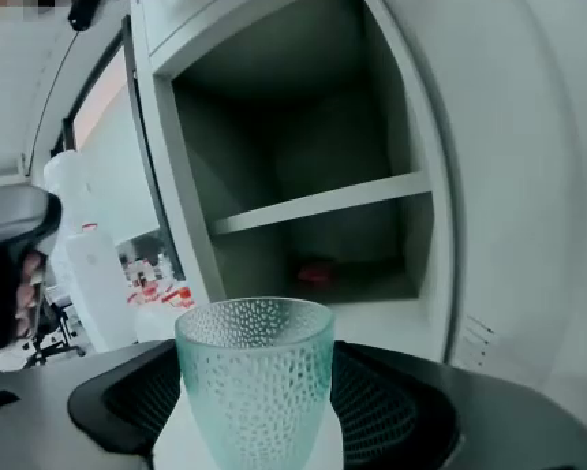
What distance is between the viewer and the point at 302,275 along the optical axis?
1.797 feet

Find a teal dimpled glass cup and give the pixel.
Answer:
(255, 385)

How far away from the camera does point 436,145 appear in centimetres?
13.0

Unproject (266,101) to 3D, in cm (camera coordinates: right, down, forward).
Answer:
(-5.3, -31.3, 43.6)

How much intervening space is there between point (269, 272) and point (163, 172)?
0.310 meters

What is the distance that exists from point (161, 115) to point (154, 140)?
33mm

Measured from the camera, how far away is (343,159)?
1.747 ft

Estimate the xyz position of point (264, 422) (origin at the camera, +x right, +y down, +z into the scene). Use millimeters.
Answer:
(-8, 71, 61)

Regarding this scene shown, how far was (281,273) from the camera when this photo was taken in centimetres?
52.0

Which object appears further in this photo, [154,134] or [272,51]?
[272,51]

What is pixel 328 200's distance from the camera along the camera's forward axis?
0.723ft

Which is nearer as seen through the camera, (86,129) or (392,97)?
(392,97)

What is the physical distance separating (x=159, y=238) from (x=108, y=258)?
51.9 cm

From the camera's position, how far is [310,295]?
46.4 cm

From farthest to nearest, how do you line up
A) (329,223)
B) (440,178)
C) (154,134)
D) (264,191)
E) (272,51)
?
(329,223) → (264,191) → (272,51) → (154,134) → (440,178)

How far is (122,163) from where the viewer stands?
1234mm

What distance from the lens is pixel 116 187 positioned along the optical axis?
4.368 feet

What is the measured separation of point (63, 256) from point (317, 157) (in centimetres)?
121.4
